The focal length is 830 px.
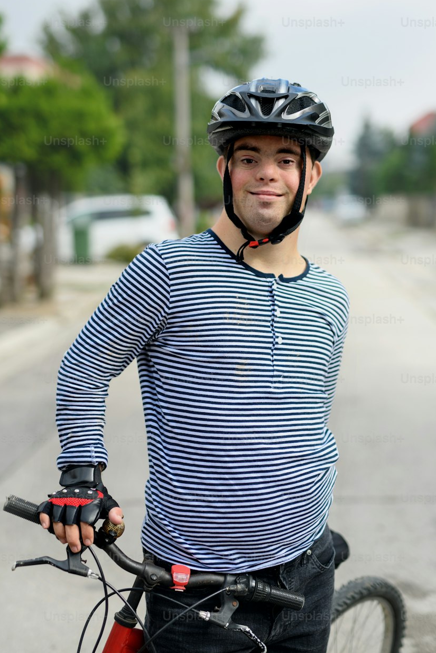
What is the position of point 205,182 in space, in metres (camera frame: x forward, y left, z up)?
(34.85, 0.51, 6.02)

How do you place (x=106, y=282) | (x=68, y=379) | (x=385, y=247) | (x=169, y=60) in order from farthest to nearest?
(x=169, y=60), (x=385, y=247), (x=106, y=282), (x=68, y=379)

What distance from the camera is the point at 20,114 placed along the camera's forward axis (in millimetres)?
13245

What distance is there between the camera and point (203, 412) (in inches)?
73.9

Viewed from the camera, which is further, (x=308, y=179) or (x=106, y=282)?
(x=106, y=282)

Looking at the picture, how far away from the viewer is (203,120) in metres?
35.1

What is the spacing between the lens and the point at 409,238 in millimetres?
33720

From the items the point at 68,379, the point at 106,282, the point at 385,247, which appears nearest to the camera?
the point at 68,379

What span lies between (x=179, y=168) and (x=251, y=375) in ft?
73.1

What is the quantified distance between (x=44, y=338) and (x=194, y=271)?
10.2m

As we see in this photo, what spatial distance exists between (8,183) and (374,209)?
32.3 metres

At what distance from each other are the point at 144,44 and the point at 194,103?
5300mm

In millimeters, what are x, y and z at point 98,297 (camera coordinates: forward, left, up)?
(15894, 2286, 543)

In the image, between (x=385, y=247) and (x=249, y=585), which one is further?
(x=385, y=247)

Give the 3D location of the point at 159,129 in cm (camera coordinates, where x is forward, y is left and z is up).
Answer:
(3232, 227, 764)

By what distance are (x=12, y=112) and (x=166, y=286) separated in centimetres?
1212

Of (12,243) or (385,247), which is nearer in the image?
(12,243)

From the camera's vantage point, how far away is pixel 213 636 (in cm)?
186

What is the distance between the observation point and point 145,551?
6.56ft

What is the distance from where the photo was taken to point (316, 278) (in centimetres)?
215

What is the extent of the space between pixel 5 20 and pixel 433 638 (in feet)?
30.7

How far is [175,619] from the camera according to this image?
183 centimetres

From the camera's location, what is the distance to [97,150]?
48.0 feet
